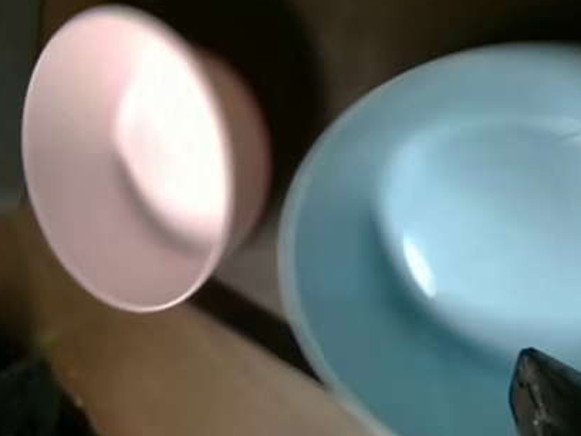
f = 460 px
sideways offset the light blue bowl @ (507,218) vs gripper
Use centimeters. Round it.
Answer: right: 8 cm
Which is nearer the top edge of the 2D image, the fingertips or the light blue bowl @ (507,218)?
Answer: the light blue bowl @ (507,218)
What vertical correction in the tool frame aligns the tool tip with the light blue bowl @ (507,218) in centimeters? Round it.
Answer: up: 1 cm
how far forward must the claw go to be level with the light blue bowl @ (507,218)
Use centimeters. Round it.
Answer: 7 cm
